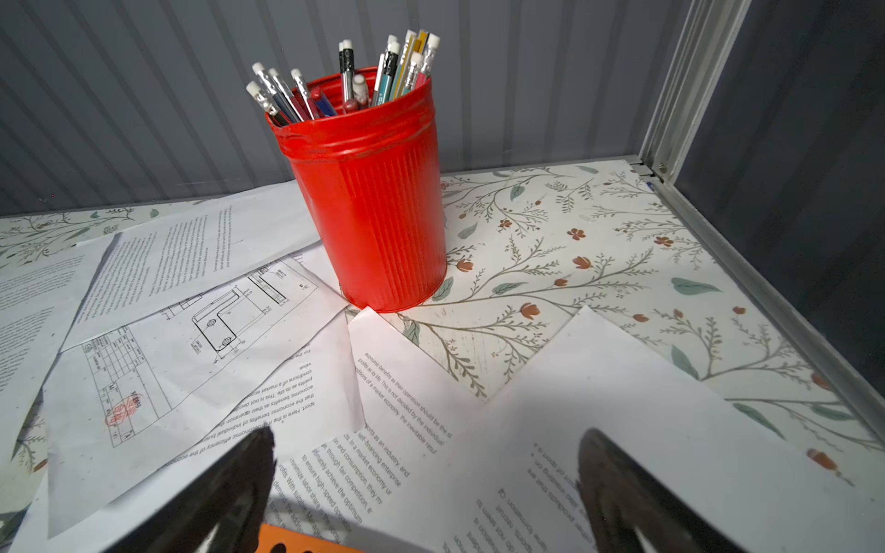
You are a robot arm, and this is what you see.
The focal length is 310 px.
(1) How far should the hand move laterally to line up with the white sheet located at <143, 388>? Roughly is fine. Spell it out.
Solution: left: twenty-two centimetres
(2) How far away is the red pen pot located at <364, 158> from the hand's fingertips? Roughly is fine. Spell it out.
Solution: fifteen centimetres
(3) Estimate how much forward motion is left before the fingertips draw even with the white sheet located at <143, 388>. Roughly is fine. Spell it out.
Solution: twelve centimetres
